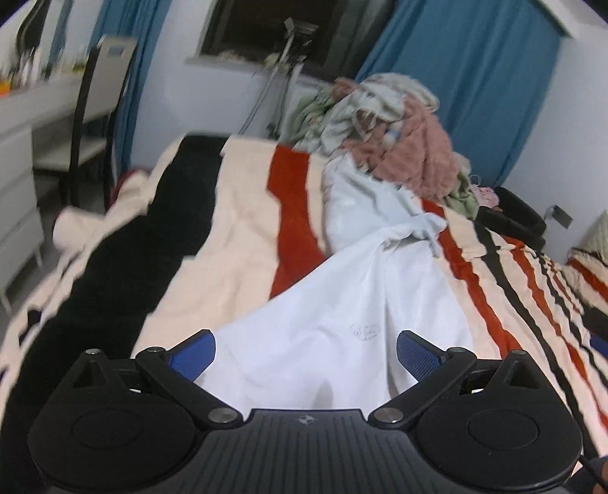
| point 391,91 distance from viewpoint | 113.3 centimeters |
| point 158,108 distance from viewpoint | 139.2 centimeters |
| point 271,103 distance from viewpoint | 135.3 centimeters |
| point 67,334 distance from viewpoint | 16.0 centimeters |
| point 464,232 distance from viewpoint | 69.5 centimeters |
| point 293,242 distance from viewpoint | 37.6 centimeters |
